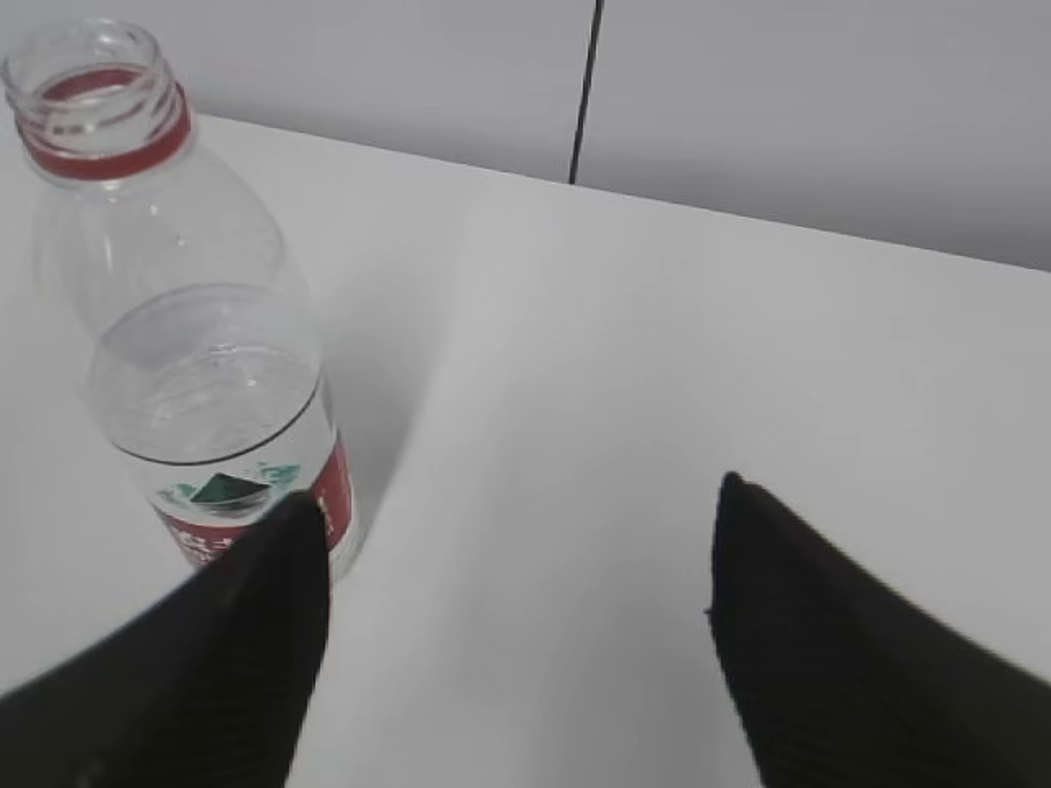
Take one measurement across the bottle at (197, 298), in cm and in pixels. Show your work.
Actual size ≈ 5.1 cm
Edge pixels: (90, 336), (291, 265)
Apparent size = sqrt((291 - 90)^2 + (336 - 265)^2) = 213 px
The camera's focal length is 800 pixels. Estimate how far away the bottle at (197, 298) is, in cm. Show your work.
Distance = focal length * actual size / apparent size = 800 * 5.1 / 213 = 19.2 cm
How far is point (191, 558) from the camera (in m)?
0.288
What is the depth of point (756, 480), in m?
0.369
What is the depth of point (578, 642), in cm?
32.0
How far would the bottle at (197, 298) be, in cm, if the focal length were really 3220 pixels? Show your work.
Distance = focal length * actual size / apparent size = 3220 * 5.1 / 213 = 77.1 cm
